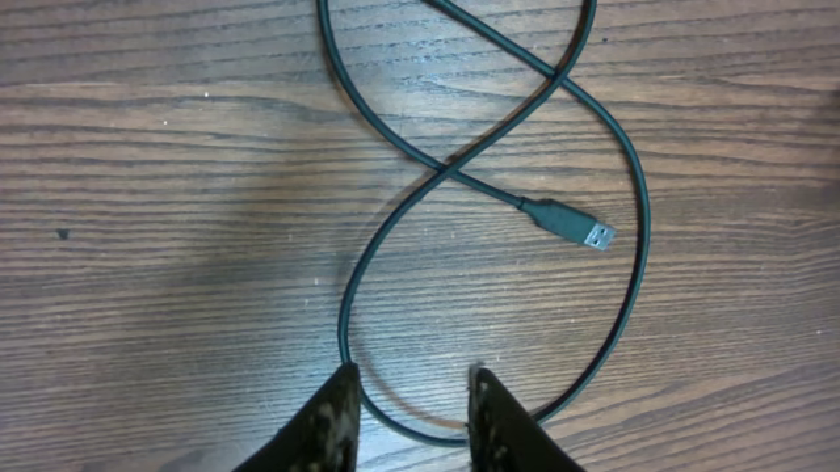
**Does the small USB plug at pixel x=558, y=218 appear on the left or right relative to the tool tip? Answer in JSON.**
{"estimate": "right"}

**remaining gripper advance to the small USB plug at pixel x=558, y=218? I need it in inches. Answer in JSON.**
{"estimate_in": 4}

